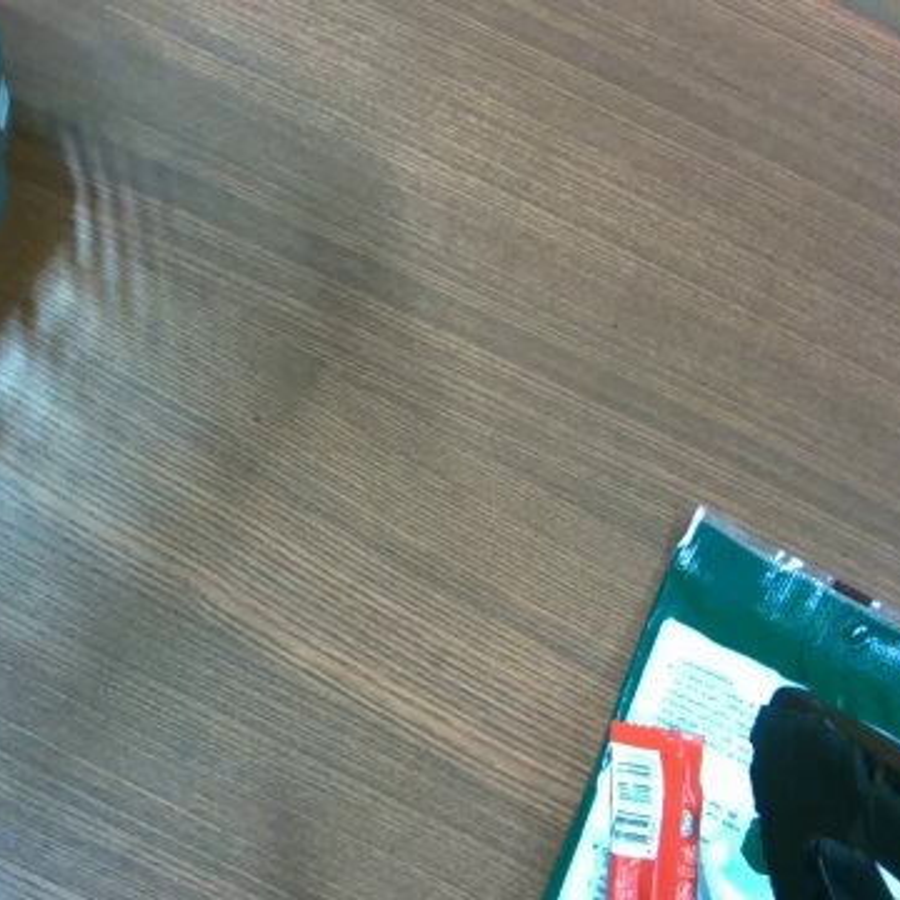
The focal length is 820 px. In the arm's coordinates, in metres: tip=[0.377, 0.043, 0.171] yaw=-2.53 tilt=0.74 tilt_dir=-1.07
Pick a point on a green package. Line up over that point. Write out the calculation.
Green package: at (763, 626)
Where the gripper would land: (276, 704)
Offset right in the image ≈ 0.176 m
Offset up in the image ≈ 0.029 m
Image right, in the arm's axes = (cos(yaw), sin(yaw)) = (cos(-2.53), sin(-2.53)) = (-0.819, -0.574)
Image up, in the arm's axes = (-sin(yaw), cos(yaw)) = (0.574, -0.819)
Move = offset right * image right + offset up * image up = 0.176 * (-0.819, -0.574) + 0.029 * (0.574, -0.819) = (-0.127, -0.125) m
Goal = tip + move = (0.377, 0.043) + (-0.127, -0.125) = (0.250, -0.082) m
Length of the move = sqrt((-0.127)^2 + (-0.125)^2) = 0.178 m
Lined up to begin with (within 0.02 m)? 0.178 >= 0.02, so no
